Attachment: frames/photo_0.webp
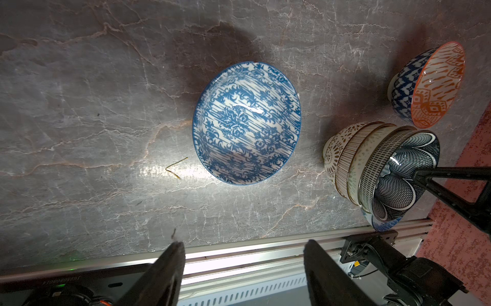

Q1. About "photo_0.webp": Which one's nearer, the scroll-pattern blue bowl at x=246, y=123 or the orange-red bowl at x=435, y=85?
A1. the scroll-pattern blue bowl

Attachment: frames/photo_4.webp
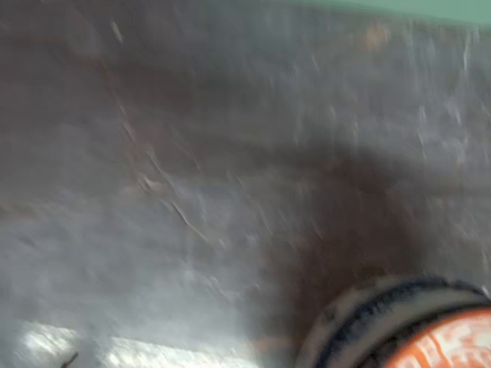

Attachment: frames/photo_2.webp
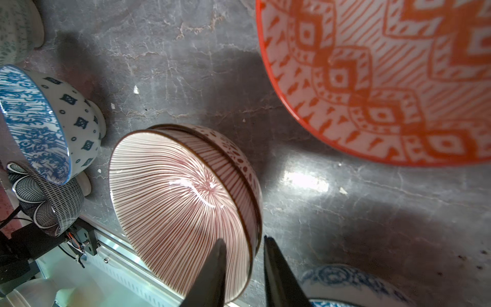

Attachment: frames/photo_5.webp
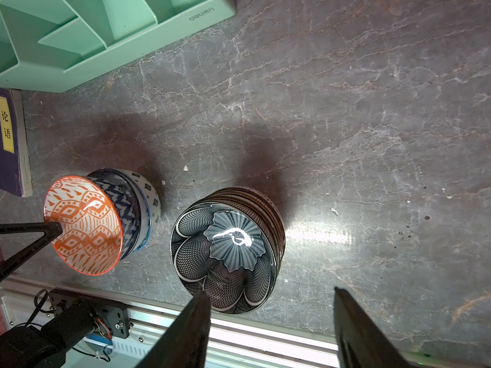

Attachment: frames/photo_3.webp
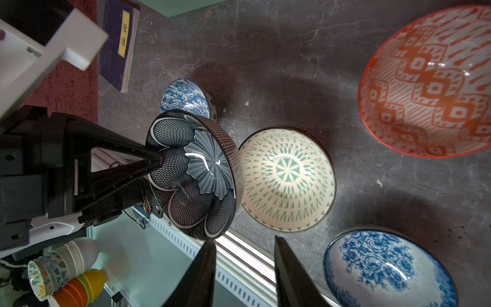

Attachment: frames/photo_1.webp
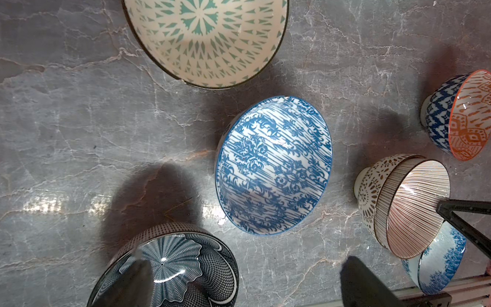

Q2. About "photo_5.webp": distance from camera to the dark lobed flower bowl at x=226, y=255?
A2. approx. 27.2 cm

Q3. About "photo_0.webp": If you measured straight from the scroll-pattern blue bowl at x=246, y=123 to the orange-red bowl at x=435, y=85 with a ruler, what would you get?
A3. approx. 34.6 cm

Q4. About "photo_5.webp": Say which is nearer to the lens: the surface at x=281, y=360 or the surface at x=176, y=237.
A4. the surface at x=176, y=237

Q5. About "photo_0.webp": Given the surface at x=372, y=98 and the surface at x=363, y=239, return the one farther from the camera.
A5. the surface at x=363, y=239

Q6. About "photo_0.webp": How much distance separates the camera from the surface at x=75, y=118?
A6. approx. 16.7 cm

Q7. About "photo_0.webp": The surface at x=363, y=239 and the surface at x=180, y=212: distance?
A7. approx. 43.3 cm

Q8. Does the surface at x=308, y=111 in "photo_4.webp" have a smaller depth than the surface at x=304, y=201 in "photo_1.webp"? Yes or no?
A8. yes

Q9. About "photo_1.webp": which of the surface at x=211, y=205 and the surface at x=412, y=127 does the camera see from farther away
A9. the surface at x=412, y=127

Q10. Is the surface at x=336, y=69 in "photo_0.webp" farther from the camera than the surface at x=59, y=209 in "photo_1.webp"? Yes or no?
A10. yes

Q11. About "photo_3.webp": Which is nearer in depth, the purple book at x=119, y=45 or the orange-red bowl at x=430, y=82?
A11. the orange-red bowl

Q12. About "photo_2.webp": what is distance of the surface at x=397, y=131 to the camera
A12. approx. 7.8 cm

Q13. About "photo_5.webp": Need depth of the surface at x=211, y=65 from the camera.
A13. approx. 29.0 cm

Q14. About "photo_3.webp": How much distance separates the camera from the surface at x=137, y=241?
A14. approx. 53.6 cm

